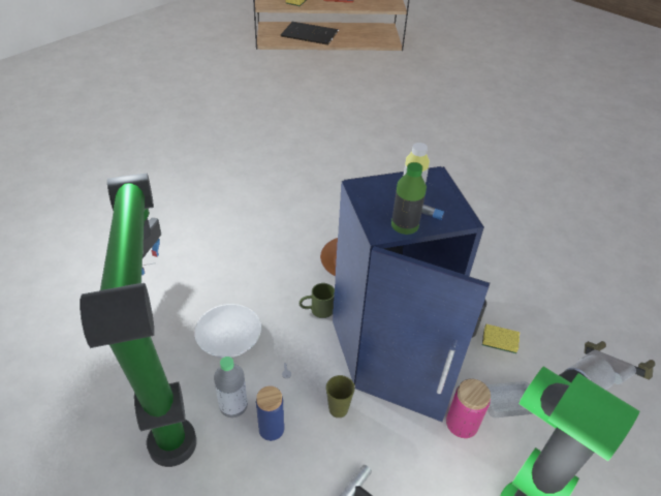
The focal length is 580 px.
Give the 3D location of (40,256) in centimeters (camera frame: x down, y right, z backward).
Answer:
(2.7, -88.5, -176.9)

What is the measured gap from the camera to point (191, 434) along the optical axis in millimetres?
1340

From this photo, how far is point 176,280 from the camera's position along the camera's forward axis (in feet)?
5.644

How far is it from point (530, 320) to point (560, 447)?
74.6 centimetres

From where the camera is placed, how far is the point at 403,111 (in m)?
2.438

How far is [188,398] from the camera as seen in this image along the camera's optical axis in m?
1.445

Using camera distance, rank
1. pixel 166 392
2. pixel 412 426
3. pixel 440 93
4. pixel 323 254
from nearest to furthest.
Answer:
pixel 166 392
pixel 412 426
pixel 323 254
pixel 440 93

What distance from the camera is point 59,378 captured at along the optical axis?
4.827ft

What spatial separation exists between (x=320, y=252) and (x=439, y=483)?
77.9cm

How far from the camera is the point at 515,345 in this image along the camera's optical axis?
5.137ft

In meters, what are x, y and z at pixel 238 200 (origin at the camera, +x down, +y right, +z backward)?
(-0.161, -0.317, -1.988)

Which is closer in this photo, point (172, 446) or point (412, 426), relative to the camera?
point (172, 446)

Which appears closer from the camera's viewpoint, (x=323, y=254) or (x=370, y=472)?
(x=370, y=472)

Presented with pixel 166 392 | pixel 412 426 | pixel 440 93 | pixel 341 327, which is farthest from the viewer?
pixel 440 93

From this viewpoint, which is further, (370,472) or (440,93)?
(440,93)

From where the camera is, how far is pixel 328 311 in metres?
1.625

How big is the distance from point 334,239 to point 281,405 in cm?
67.8

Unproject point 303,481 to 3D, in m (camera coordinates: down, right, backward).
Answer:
(0.526, -0.062, -1.308)

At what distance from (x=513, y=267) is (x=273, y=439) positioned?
0.925m

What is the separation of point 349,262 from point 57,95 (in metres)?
1.756

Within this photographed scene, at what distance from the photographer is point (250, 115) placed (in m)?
2.373

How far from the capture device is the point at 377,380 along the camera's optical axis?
1.414 metres

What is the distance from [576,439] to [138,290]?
27.28 inches
